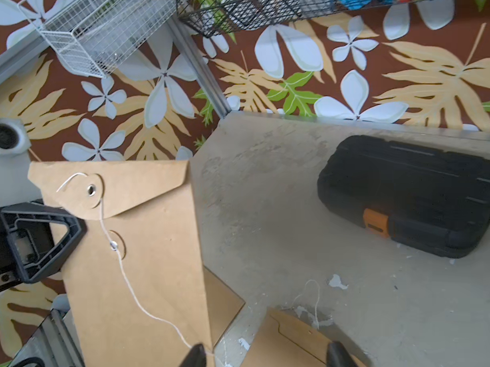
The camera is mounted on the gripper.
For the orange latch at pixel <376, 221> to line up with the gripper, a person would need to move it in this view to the left.
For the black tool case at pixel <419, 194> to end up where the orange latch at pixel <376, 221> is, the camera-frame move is 5.3 cm left, 3.7 cm down and 2.1 cm forward.
